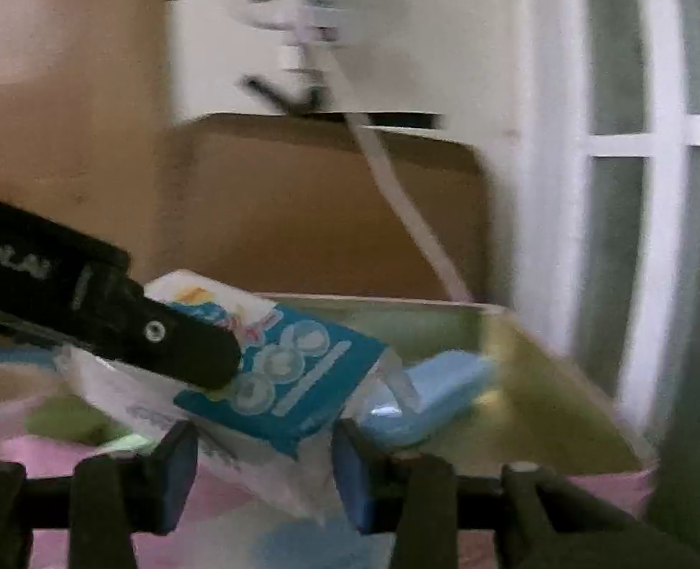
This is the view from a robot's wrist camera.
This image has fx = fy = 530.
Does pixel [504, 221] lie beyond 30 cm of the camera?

Yes

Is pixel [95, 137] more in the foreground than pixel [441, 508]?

No

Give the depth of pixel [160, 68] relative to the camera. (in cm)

54

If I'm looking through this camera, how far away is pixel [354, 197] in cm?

57

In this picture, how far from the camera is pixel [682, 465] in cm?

34

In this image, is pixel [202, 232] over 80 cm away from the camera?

No

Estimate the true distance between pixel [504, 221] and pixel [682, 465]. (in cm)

37

